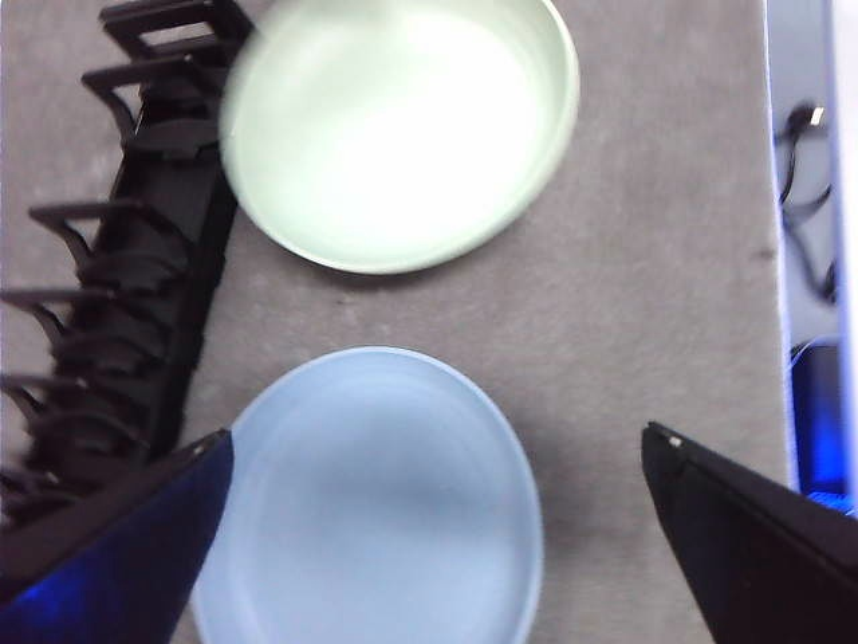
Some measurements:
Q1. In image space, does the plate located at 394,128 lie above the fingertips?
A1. yes

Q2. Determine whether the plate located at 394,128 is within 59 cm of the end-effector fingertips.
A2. yes

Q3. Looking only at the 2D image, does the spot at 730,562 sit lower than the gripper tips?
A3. yes

